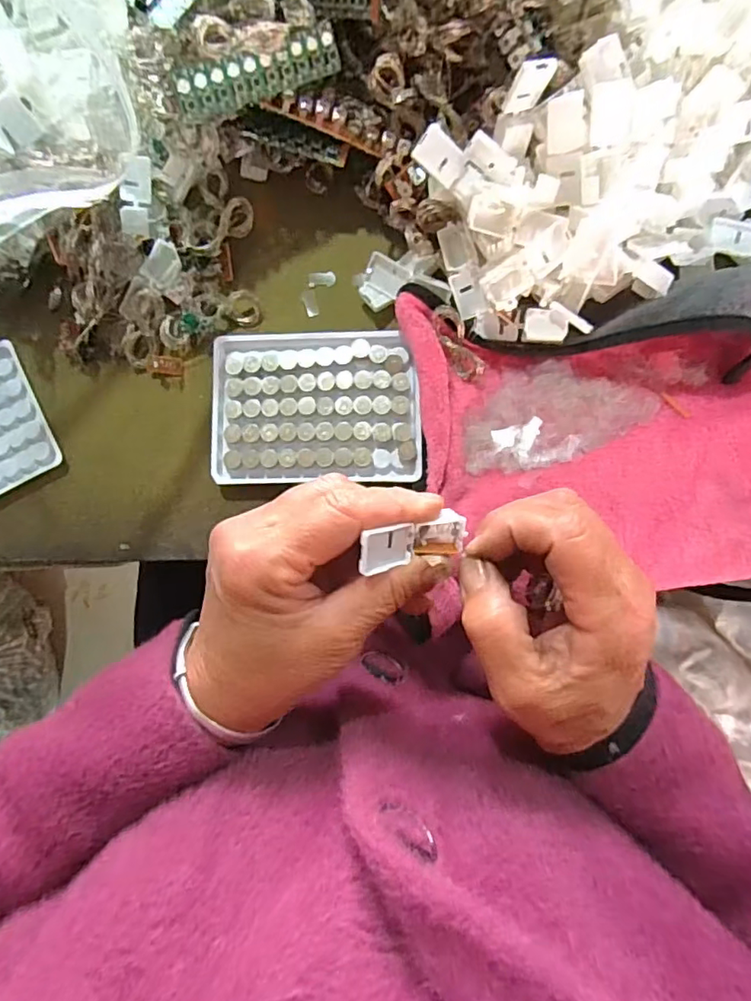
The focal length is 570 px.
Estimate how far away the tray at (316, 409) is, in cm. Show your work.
Edges: (212, 409), (420, 409)
True size ≈ 12.8 cm
Size in the image = 420 − 212 = 208 px
Distance = focal length × true size / size in the image = 570 × 12.8 / 208 = 35.1 cm
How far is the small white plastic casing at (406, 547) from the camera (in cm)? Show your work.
Edges: (359, 555), (466, 528)
True size ≈ 4.9 cm
Size in the image = √((466 − 359)² + (555 − 528)²) = 110 px
Distance = focal length × true size / size in the image = 570 × 4.9 / 110 = 25.4 cm
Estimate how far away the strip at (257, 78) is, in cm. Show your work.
Edges: (178, 101), (338, 50)
True size ≈ 9.0 cm
Size in the image = √((338 − 178)² + (101 − 50)²) = 168 px
Distance = focal length × true size / size in the image = 570 × 9.0 / 168 = 30.5 cm
